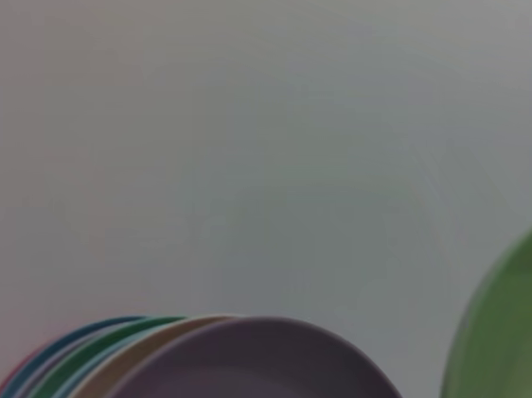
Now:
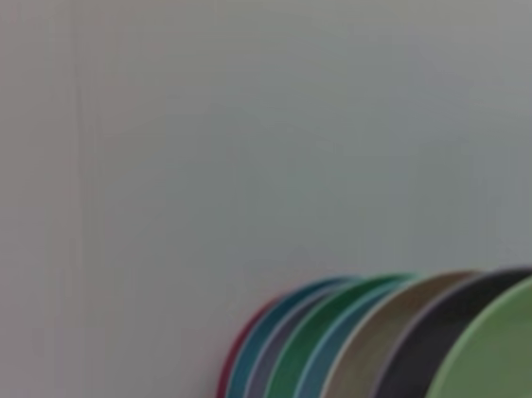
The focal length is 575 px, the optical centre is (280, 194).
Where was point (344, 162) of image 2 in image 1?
[155, 199]
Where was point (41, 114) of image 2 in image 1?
out of view
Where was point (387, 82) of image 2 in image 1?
[209, 125]
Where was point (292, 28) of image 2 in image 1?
[115, 59]
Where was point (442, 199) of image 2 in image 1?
[251, 245]
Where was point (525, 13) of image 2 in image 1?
[345, 78]
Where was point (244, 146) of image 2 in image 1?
[46, 173]
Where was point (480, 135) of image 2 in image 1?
[293, 187]
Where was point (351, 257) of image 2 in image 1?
[152, 298]
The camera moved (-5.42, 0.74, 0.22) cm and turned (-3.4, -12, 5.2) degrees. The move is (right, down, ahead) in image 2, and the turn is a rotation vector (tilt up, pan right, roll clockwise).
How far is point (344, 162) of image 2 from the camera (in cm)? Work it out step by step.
Same point in image 1: (155, 199)
Lens distortion: small
With the camera's turn undone = (155, 199) rotated by (3.4, 12, -5.2) degrees = (277, 171)
Parallax in x = 277 − 344 = -67 px
Pixels from centre = 277 − 280 = -3 px
Depth = (focal length × move right − pixels from centre × move ahead) / parallax = (575 × (-5.42) − (-3) × 0.22) / (-67) = (-3116.5 − (-0.66)) / (-67) = -3115.84 / (-67) = 46.5 cm
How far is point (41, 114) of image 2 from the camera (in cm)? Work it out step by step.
Same point in image 1: out of view, so can't triangulate
Depth by eye ≈ 42.3 cm
